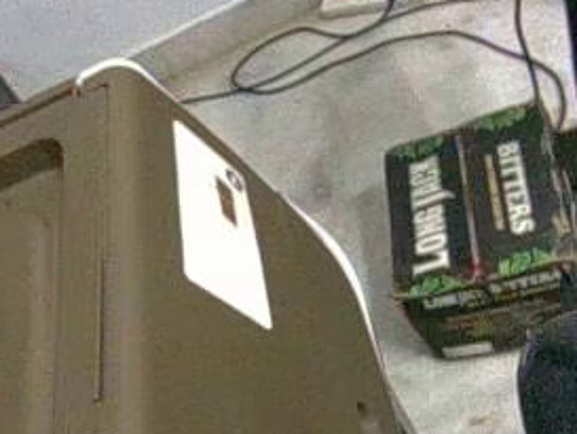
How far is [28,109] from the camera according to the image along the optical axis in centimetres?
39.1

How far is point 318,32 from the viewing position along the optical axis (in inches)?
58.59

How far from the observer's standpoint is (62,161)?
1.219 ft

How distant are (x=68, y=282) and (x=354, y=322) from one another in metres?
0.184

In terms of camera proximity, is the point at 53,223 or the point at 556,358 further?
the point at 53,223

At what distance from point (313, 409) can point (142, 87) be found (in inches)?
6.23

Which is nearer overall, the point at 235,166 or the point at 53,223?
the point at 53,223

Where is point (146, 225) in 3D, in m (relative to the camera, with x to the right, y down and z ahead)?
(-0.053, 0.003, 0.321)

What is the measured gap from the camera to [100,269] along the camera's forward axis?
0.303m

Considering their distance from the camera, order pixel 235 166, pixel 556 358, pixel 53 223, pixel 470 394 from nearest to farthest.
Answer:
pixel 556 358
pixel 53 223
pixel 235 166
pixel 470 394

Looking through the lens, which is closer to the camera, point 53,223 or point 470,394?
point 53,223

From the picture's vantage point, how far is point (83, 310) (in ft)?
0.971

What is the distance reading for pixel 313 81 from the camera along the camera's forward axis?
1.415 meters

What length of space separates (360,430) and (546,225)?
585 millimetres

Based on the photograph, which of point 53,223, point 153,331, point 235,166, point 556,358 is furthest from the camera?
point 235,166

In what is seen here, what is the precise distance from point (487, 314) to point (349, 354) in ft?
1.844

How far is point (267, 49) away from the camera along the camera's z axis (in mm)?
1508

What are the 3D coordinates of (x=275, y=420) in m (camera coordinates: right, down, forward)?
(-0.005, 0.076, 0.317)

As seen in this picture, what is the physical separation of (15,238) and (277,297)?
0.380 feet

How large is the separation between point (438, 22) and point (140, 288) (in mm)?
1179

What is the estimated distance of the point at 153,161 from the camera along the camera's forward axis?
0.353 m

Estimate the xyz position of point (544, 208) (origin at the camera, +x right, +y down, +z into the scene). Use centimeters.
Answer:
(26.0, -0.6, 92.5)

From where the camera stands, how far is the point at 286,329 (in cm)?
36.8
